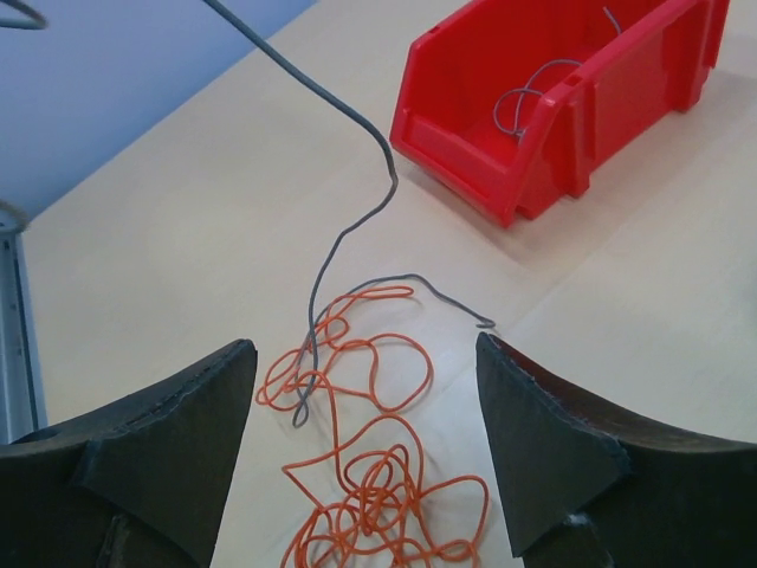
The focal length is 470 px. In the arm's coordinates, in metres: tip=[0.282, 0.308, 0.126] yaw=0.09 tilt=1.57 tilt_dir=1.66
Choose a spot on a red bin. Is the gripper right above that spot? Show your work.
Red bin: pixel (642, 56)
Spot straight below the gripper: (445, 457)
Gap right in the picture ≈ 0.136 m
Gap up in the picture ≈ 0.151 m
Picture right, in the arm's axes = (cos(yaw), sin(yaw)) = (cos(0.09), sin(0.09)) = (0.996, 0.090)
Picture up, in the arm's axes = (-sin(yaw), cos(yaw)) = (-0.090, 0.996)
Move = gap right × picture right + gap up × picture up = 0.136 × (0.996, 0.090) + 0.151 × (-0.090, 0.996) = (0.122, 0.163) m
Target = tip + move = (0.282, 0.308) + (0.122, 0.163) = (0.404, 0.471) m
Length of the move = √(0.122² + 0.163²) = 0.204 m
Lined up (within 0.02 m)? 0.204 ≥ 0.02, so no
